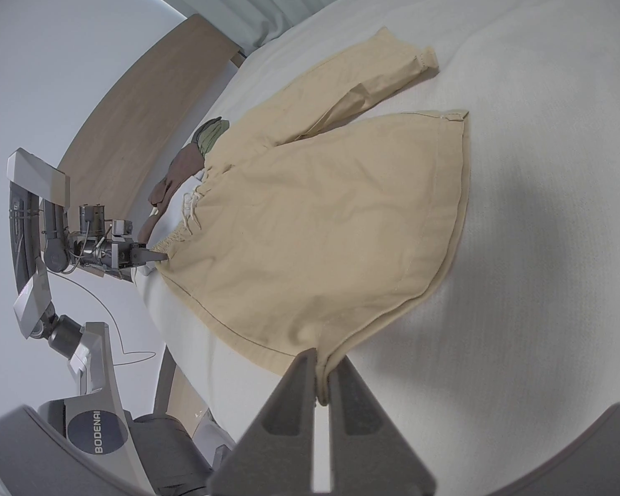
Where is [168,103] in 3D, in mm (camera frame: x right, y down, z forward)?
(-729, -723, 847)

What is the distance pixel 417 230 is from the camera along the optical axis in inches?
5.38

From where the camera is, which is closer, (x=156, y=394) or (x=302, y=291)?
(x=302, y=291)

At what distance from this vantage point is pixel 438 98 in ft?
0.524

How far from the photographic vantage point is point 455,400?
0.311 ft

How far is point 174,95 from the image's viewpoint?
0.858 meters

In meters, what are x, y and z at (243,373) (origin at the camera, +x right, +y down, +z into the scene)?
(-0.069, 0.130, 0.202)

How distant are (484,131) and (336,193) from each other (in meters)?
0.138

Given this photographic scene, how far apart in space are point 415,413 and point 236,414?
183 mm

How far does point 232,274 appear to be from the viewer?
0.241 metres

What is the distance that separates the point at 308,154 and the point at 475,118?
16.3 centimetres

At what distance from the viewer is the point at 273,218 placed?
232mm

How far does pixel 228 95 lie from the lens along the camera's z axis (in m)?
0.777

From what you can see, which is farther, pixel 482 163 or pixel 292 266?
pixel 292 266

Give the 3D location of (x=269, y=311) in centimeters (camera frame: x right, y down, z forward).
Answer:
(-3.6, 5.6, 18.8)

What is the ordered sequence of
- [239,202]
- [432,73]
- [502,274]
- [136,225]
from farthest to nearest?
[136,225], [239,202], [432,73], [502,274]

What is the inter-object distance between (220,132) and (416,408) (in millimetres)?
679

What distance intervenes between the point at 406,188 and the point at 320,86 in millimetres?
257

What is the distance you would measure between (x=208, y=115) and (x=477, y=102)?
1.057 meters

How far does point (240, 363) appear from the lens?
0.687ft

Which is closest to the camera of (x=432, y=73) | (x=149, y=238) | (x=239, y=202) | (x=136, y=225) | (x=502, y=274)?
(x=502, y=274)

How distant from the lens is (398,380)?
0.393ft

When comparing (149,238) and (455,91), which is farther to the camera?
(149,238)
